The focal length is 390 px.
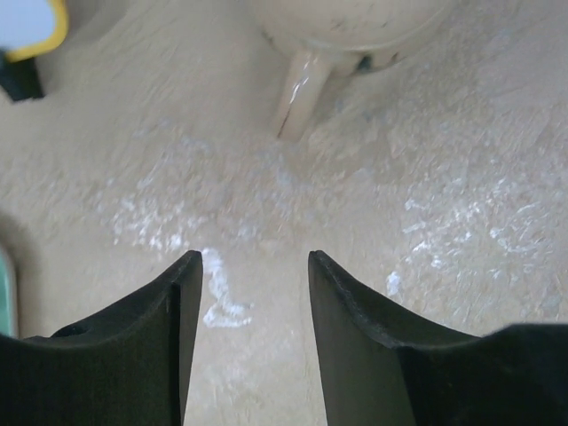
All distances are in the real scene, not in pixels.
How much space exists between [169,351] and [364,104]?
0.626 ft

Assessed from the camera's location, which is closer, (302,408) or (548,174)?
(548,174)

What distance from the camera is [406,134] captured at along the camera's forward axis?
0.237m

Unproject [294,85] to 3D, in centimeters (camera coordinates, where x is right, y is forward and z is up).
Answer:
(0.4, 17.8, 5.8)

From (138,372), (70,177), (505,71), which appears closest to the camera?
(138,372)

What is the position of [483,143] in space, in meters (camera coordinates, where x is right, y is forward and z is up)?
(0.118, 0.236, 0.041)

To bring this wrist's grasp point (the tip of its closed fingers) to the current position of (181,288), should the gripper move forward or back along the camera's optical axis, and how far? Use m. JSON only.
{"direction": "back", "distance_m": 0.046}

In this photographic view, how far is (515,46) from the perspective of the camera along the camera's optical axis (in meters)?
0.227

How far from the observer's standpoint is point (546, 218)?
0.792ft

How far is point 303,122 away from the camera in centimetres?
19.7

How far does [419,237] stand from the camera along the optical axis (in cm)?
24.7

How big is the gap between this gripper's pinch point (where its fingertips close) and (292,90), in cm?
8.2

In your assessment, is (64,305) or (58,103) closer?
(58,103)

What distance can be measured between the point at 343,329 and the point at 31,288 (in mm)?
264

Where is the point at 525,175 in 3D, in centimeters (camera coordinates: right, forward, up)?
(14.4, 23.8, 2.2)

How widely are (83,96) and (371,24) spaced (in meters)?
0.185

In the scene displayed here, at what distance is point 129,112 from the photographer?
24.2 centimetres

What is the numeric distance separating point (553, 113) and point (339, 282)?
0.202 meters

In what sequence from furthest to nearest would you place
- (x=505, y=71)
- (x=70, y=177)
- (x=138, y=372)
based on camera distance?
(x=70, y=177) > (x=505, y=71) > (x=138, y=372)

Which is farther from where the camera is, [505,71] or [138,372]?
[505,71]

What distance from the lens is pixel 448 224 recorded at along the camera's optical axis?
9.64 inches

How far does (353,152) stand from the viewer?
24.0cm

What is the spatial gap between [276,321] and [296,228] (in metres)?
0.066

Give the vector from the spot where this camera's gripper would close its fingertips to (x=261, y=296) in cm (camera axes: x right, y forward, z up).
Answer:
(-0.4, 10.9, -3.9)

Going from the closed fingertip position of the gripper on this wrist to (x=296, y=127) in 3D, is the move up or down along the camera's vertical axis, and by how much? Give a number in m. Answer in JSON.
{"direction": "up", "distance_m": 0.062}

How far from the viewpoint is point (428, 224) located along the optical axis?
9.66 inches

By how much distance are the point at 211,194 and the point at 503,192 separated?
0.179 metres
